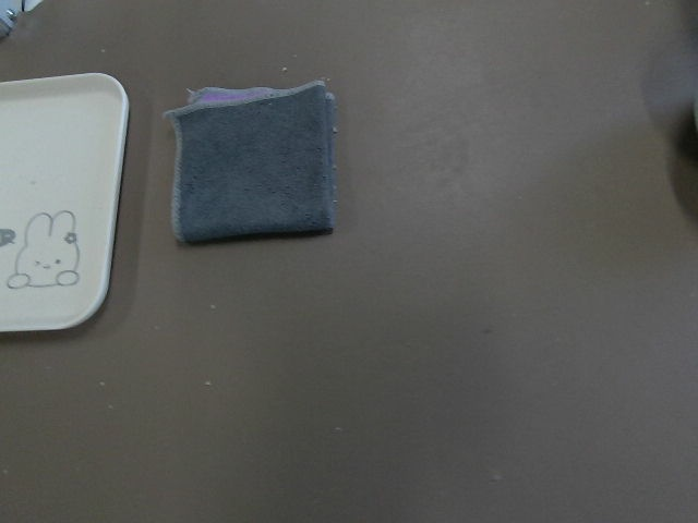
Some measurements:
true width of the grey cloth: 5 inches
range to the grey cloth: 16 inches
